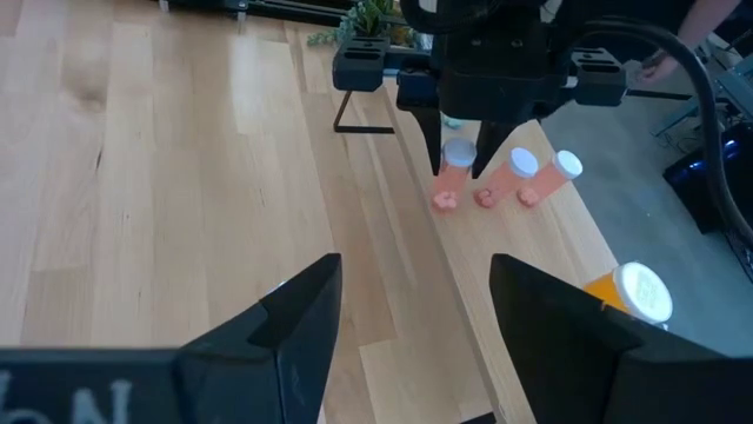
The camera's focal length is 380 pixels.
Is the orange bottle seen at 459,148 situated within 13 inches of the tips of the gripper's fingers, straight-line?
Yes
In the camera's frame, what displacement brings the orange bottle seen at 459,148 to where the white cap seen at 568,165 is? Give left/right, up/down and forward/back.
Right 4.1 inches, down 0.3 inches and forward 1.5 inches
